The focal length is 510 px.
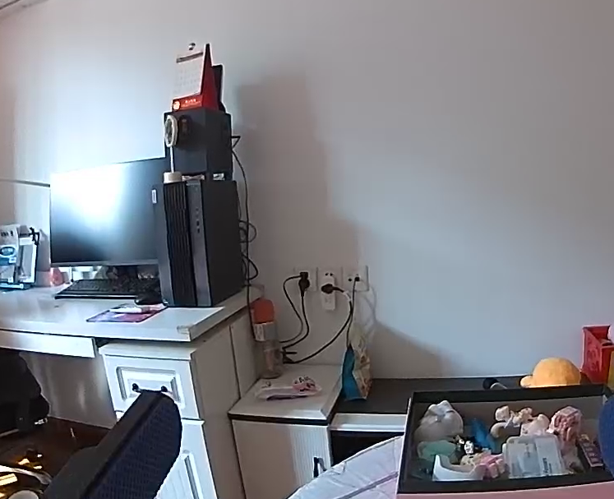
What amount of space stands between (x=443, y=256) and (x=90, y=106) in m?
1.52

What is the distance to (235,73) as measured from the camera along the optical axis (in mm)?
1748

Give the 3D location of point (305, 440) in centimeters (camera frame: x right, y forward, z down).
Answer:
(-1.6, 138.3, 54.4)

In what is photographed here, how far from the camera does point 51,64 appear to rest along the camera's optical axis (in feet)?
6.48

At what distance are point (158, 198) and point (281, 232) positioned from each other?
47.0 cm

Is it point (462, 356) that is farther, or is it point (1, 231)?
point (1, 231)

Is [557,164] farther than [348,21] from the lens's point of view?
No

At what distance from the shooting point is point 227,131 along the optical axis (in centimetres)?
162.3

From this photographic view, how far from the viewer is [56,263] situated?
71.57 inches

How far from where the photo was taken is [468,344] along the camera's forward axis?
5.336 ft

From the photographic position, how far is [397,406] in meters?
1.47

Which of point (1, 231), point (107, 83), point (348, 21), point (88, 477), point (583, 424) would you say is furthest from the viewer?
point (1, 231)

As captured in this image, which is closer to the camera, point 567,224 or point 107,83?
point 567,224

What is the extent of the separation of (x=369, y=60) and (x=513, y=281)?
2.918 ft

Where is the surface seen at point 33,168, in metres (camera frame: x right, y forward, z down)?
(-1.252, 2.037, -0.358)

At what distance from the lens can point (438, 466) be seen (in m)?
0.48

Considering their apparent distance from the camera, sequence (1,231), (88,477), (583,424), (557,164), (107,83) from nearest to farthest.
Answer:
(88,477) → (583,424) → (557,164) → (107,83) → (1,231)

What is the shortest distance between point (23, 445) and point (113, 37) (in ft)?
5.92

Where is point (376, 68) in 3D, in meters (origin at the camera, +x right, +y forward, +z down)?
(0.223, 1.621, -0.610)

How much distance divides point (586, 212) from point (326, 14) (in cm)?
112.6

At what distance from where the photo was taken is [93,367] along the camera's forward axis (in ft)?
6.77

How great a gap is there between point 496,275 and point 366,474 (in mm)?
1172

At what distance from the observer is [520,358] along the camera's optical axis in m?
1.58
